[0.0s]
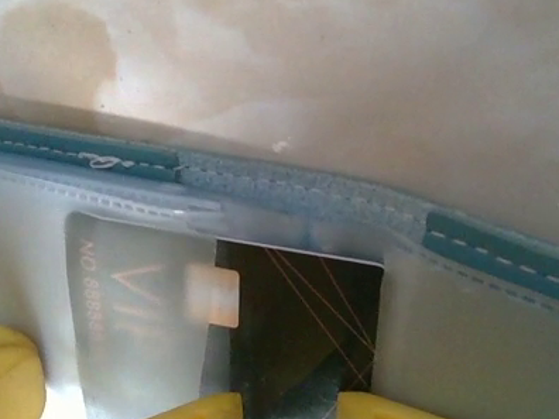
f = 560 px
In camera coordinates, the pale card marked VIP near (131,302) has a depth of 0.097 meters.
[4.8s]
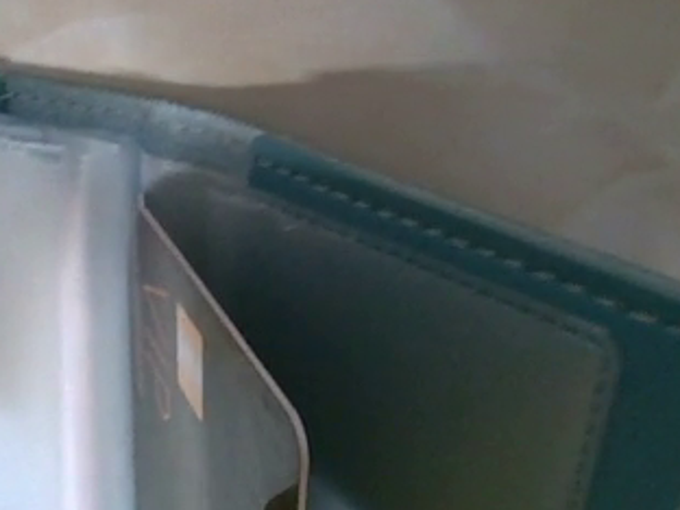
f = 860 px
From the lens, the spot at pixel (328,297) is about 0.112 meters away.
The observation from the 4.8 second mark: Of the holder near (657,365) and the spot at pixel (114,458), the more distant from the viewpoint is the spot at pixel (114,458).
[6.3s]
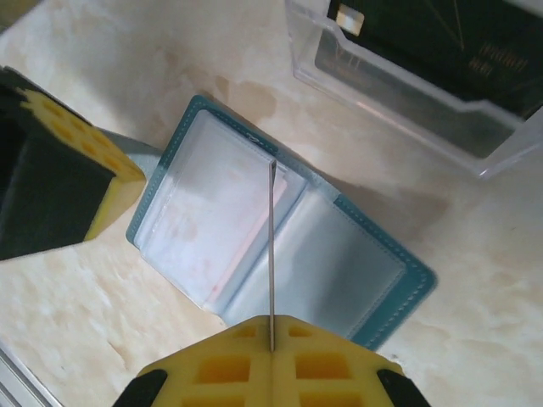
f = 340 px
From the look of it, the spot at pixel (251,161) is 0.171 meters from the camera.
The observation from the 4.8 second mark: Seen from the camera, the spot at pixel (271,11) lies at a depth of 0.103 meters.
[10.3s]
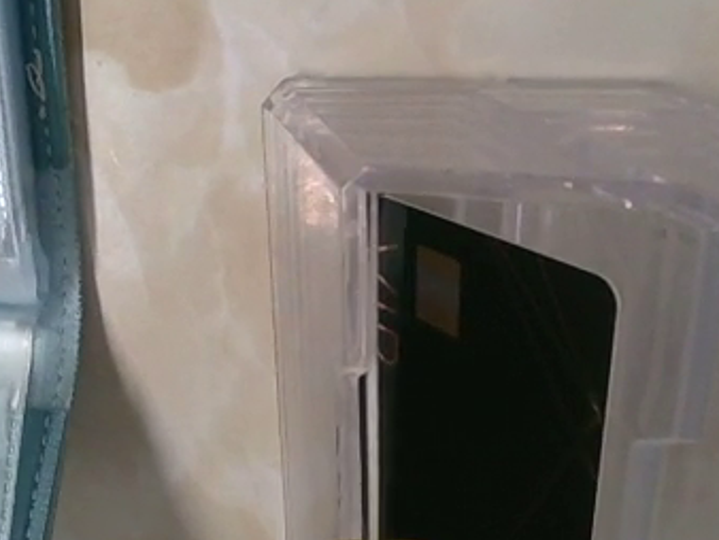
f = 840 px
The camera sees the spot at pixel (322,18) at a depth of 0.124 meters.
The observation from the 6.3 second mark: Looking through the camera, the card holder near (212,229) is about 0.183 meters away.
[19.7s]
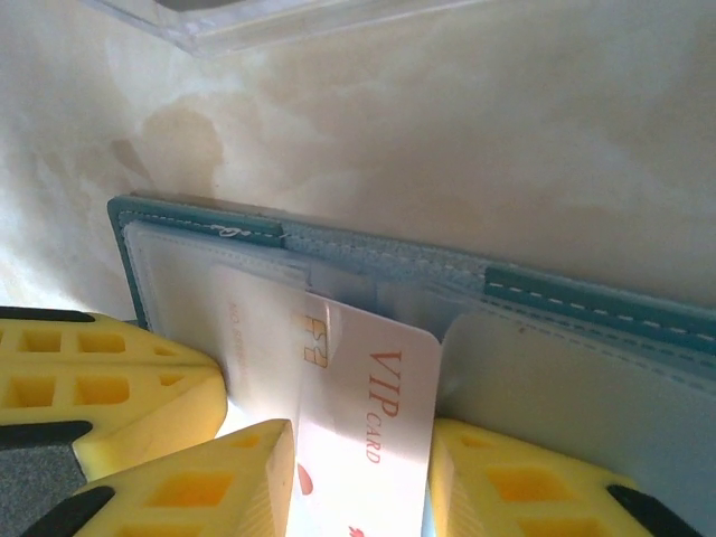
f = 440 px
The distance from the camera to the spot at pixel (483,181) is 0.067 meters.
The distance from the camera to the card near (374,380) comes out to 0.086 meters.
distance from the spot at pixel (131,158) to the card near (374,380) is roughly 0.081 meters
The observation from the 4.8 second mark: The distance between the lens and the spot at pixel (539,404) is 0.109 meters.
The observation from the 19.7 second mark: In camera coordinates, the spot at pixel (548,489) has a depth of 0.069 meters.
